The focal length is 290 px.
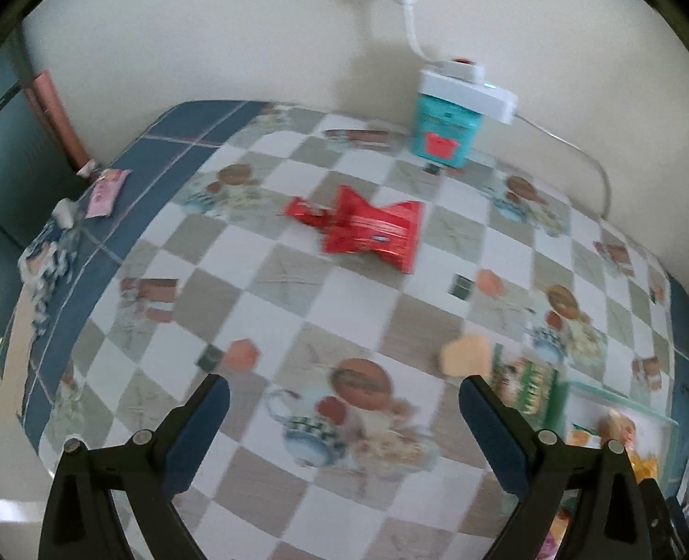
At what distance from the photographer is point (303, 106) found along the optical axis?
1.335ft

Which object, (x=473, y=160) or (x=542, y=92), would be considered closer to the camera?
(x=542, y=92)

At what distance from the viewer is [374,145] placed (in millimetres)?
359

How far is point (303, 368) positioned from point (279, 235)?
137mm

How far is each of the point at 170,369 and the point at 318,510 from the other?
17.7 centimetres

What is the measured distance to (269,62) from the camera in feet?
1.186

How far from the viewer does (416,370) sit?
0.220 m

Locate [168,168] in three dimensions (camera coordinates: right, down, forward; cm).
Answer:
(-27.0, -17.7, 35.4)

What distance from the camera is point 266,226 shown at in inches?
11.42

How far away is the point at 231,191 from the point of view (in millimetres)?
318

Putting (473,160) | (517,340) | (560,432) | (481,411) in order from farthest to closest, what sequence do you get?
(473,160) > (517,340) > (560,432) > (481,411)

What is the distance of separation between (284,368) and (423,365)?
11.6 centimetres

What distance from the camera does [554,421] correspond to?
169mm

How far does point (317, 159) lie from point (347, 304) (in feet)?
0.669

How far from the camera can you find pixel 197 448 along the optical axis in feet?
0.228

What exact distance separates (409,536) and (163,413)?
23.5 cm

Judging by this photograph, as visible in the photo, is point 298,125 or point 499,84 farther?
point 298,125

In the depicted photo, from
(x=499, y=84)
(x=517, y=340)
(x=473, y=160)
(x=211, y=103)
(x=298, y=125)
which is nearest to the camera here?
(x=517, y=340)

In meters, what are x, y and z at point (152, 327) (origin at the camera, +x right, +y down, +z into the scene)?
(-0.193, 0.045, 0.235)

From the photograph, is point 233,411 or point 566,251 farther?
point 566,251

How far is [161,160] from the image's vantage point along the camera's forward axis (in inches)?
14.38

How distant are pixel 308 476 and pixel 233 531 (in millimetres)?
88

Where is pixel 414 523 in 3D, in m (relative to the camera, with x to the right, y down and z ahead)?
(0.056, 0.190, 0.157)
